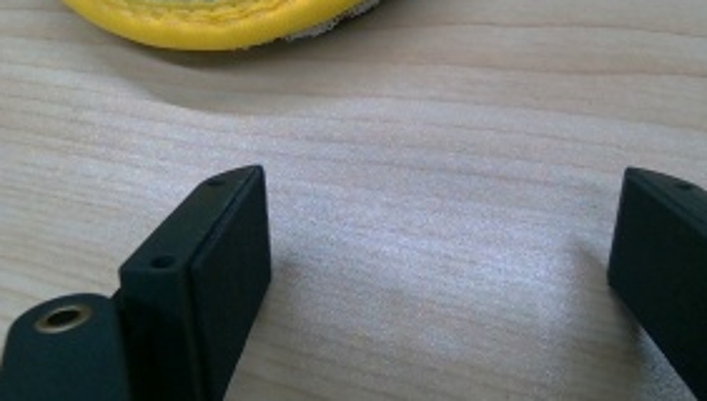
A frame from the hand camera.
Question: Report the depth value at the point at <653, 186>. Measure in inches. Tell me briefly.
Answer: The depth of the point at <653, 186> is 3.2 in.

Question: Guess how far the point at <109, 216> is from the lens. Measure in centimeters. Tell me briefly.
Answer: The range from the camera to the point at <109, 216> is 12.2 cm.

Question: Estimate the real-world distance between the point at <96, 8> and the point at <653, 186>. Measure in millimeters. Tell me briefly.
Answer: The real-world distance between the point at <96, 8> and the point at <653, 186> is approximately 117 mm.

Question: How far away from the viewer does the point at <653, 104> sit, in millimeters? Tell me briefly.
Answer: Seen from the camera, the point at <653, 104> lies at a depth of 126 mm.

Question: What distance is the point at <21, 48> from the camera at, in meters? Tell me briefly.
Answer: The range from the camera to the point at <21, 48> is 0.142 m.

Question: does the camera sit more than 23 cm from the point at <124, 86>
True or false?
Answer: false

